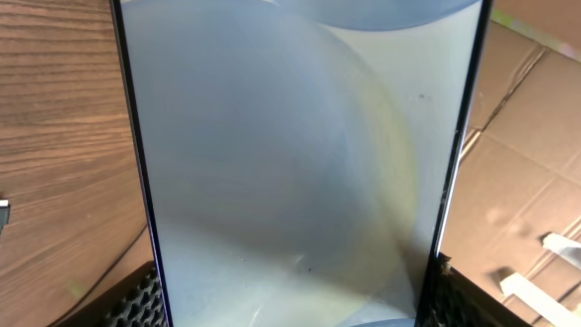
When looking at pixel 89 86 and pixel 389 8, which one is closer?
pixel 389 8

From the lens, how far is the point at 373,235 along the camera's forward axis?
3.25 inches

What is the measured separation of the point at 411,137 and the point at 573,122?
90.9 centimetres

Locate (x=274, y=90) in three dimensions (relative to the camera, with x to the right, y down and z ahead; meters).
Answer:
(-0.003, -0.016, 0.070)

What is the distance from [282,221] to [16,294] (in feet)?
1.389

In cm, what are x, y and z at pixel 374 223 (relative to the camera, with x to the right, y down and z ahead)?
(2.1, 1.5, 8.1)

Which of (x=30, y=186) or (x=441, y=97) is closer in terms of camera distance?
(x=441, y=97)

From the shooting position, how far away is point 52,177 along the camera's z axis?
30.1 centimetres

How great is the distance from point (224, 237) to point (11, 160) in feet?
0.898

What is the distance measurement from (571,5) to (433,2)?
682 mm

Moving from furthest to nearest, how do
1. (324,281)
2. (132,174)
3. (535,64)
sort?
(535,64)
(132,174)
(324,281)

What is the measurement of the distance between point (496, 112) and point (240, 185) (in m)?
0.870

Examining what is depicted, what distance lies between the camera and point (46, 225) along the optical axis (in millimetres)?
330

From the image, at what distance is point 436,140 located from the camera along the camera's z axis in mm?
74

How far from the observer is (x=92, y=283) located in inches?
18.98

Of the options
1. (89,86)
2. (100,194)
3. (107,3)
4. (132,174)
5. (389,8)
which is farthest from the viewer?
(132,174)

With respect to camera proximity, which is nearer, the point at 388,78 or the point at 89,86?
the point at 388,78

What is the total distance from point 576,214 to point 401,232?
3.151ft

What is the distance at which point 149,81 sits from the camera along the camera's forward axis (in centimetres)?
6.9

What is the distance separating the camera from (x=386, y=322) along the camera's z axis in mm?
92

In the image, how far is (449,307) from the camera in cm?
7.9

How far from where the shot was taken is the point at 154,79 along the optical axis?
0.225 ft

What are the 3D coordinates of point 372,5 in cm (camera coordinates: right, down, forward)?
(1.6, -3.1, 6.4)
